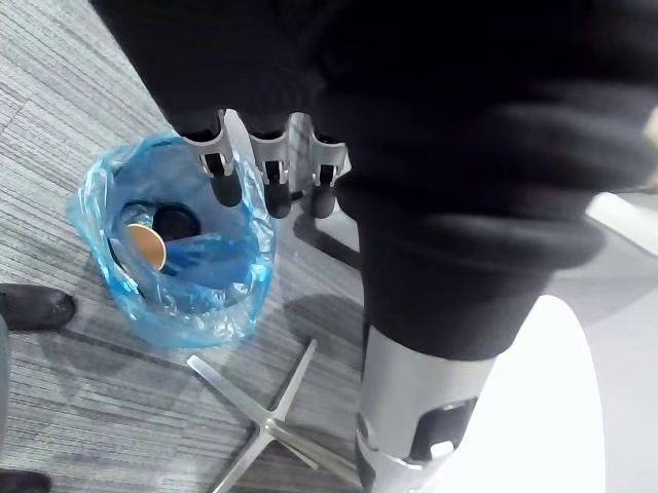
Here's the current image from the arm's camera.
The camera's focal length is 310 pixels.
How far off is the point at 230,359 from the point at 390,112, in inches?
27.5 in
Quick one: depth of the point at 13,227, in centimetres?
46.4 cm
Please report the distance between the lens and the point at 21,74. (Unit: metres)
0.471 m
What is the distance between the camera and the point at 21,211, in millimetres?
470 mm
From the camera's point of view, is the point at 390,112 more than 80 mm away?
No
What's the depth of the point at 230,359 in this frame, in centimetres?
66.5 cm
